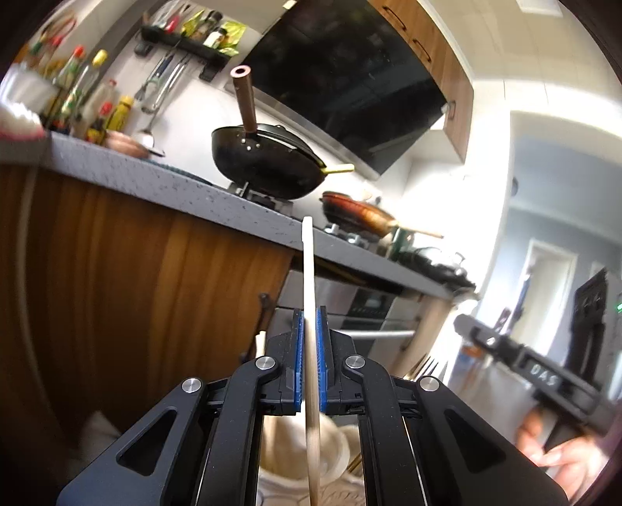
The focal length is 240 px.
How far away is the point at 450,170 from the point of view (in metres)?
1.214

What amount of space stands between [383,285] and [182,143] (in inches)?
32.94

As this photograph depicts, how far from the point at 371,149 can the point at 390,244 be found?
1.621ft

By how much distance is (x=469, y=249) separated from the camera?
103.5 cm

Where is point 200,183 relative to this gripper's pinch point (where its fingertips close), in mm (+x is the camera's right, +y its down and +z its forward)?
(-144, -130, 147)

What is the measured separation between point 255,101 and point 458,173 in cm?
116.9

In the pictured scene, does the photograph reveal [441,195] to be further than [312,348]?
Yes

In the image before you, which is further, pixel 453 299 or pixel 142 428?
pixel 453 299

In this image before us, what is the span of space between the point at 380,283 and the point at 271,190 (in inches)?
15.86

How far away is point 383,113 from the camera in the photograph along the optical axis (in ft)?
2.996

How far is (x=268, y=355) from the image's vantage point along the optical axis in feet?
0.284

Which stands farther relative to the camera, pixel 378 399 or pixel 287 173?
pixel 287 173

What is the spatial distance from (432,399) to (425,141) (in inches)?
57.14

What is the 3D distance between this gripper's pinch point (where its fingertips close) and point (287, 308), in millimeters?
337

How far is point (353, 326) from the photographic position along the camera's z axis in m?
0.598

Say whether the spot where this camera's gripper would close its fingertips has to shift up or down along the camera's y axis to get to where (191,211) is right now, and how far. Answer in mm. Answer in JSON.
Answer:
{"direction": "up", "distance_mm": 94}

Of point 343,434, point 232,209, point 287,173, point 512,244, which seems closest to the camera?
point 343,434

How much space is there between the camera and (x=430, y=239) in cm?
124.3

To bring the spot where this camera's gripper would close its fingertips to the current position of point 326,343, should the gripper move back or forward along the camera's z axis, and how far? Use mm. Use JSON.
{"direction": "back", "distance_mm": 41}

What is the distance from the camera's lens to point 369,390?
0.212 feet

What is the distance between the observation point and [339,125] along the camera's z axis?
3.062 ft

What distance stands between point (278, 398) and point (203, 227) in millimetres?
308

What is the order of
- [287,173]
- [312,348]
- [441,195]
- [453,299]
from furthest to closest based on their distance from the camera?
[441,195] > [453,299] > [287,173] > [312,348]

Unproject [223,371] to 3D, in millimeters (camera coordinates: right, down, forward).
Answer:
(-171, 225, 408)

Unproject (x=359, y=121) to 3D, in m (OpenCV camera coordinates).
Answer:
(0.217, -0.603, 0.933)

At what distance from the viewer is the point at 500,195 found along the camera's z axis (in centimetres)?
93.7

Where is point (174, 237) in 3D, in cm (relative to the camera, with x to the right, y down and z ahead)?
(-19.4, -2.7, 30.1)
